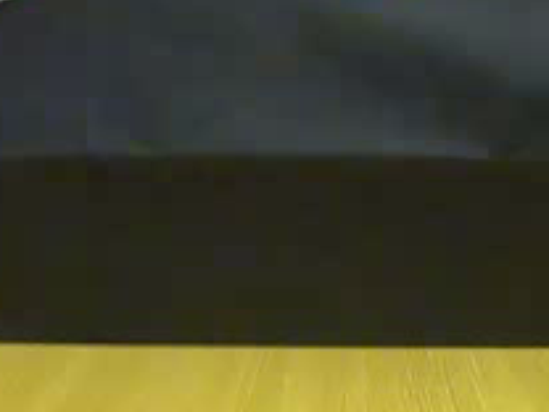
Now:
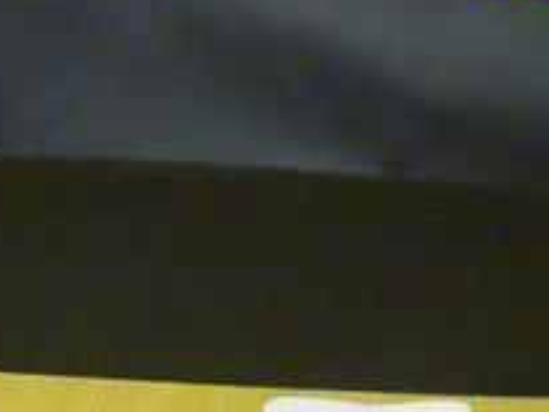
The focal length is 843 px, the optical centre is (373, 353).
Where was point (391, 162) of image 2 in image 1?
[503, 145]
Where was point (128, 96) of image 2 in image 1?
[266, 97]
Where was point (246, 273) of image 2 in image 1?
[382, 248]
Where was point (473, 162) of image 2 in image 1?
out of view
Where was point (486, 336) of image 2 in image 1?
out of view
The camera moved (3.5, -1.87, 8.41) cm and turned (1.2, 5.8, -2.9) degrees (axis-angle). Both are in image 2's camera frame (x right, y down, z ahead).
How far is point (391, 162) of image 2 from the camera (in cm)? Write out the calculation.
In image 1: (503, 145)
Lens distortion: too large to triangulate
Depth: about 59.2 cm
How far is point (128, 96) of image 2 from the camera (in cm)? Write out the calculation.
In image 1: (266, 97)
Lens distortion: too large to triangulate
Depth: about 55.9 cm
